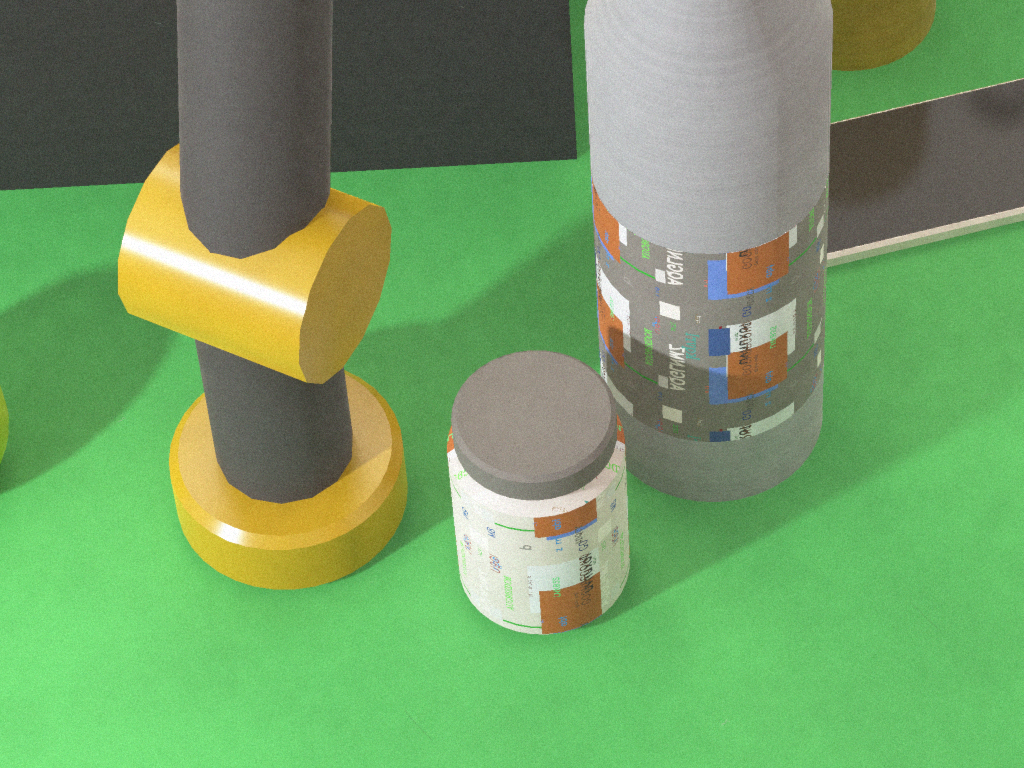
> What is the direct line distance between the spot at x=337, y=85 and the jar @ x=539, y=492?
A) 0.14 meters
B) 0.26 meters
B) 0.26 meters
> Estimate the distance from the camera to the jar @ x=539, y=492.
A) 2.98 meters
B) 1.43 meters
B) 1.43 meters
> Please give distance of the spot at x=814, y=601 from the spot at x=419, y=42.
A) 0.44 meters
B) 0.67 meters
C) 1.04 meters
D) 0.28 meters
D) 0.28 meters
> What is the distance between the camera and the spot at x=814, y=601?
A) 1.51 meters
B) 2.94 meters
A) 1.51 meters
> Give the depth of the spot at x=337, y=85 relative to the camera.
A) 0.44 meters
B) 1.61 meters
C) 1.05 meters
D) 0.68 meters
B) 1.61 meters
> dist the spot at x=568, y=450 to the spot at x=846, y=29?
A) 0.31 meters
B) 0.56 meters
A) 0.31 meters
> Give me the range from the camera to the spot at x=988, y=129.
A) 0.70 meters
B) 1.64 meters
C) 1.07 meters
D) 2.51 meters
B) 1.64 meters
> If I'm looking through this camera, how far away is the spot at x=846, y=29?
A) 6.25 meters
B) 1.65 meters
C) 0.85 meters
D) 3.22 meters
B) 1.65 meters
